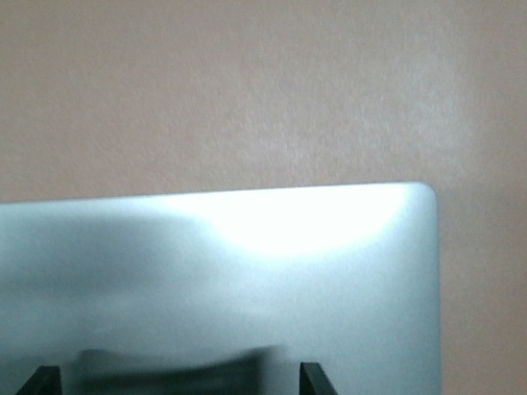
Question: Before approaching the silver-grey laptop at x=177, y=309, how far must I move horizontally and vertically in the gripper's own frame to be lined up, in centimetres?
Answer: 0.2 centimetres to the left, 2.4 centimetres up

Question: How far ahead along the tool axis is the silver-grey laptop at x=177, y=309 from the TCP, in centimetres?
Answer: 0.7 centimetres

